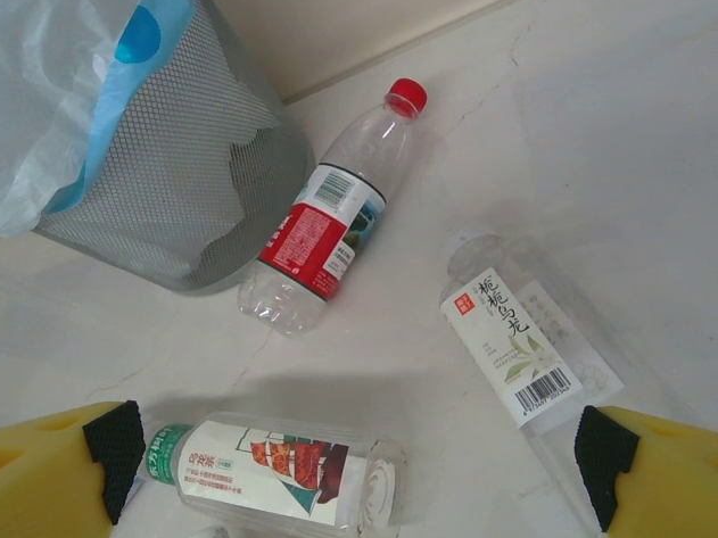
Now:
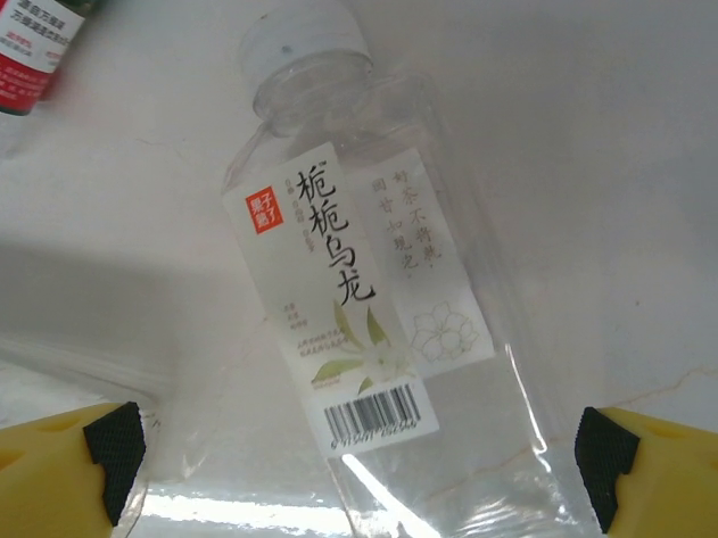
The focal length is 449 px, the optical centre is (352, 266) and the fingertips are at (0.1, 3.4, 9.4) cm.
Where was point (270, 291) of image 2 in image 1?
[473, 340]
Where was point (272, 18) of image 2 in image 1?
[453, 229]
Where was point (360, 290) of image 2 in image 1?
[520, 327]
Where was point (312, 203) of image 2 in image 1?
[488, 294]
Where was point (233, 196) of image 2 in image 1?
[447, 302]
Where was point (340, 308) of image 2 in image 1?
[512, 338]
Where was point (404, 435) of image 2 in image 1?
[564, 395]
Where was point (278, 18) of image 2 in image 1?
[456, 228]
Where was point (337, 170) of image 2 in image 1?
[497, 277]
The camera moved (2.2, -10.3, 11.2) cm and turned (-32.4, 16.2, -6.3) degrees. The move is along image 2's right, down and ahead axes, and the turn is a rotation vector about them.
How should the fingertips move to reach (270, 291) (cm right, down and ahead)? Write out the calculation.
In image 1: (473, 340)
Lens distortion: small
Corrected for the turn = (473, 340) rotated by (32.4, -16.2, 6.3) degrees = (349, 82)
Parallax in y = 82 - 291 = -209 px
Pixels from centre = 82 - 266 = -184 px
Depth = (focal length · move down - pixels from centre · move ahead) / parallax = (449 · (-10.3) - (-184) · 11.2) / (-209) = (-4624.7 - (-2060.8)) / (-209) = -2563.9 / (-209) = 12.3 cm
Right of the camera = (x - centre x) · depth / focal length = (270 - 352) · 12.3 / 449 = -2.2 cm
Down from the camera = (y - centre y) · depth / focal length = (291 - 266) · 12.3 / 449 = 0.7 cm
Offset = (right, down, depth) - fingertips = (-2.2, 0.7, 12.3) - (0.1, 3.4, 9.4) = (-2.3, -2.7, 2.9) cm
Would closing now pinch that exact spot? no
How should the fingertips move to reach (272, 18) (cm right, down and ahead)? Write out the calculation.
In image 1: (453, 229)
Lens distortion: small
Corrected for the turn = (453, 229) rotated by (32.4, -16.2, 6.3) degrees = (350, -62)
Parallax in y = -62 - 18 = -80 px
Pixels from centre = -62 - 266 = -328 px
Depth = (focal length · move down - pixels from centre · move ahead) / parallax = (449 · (-10.3) - (-328) · 11.2) / (-80) = (-4624.7 - (-3673.6)) / (-80) = -951.1 / (-80) = 11.9 cm
Right of the camera = (x - centre x) · depth / focal length = (272 - 352) · 11.9 / 449 = -2.1 cm
Down from the camera = (y - centre y) · depth / focal length = (18 - 266) · 11.9 / 449 = -6.6 cm
Offset = (right, down, depth) - fingertips = (-2.1, -6.6, 11.9) - (0.1, 3.4, 9.4) = (-2.2, -10.0, 2.5) cm
Would closing now pinch that exact spot? no
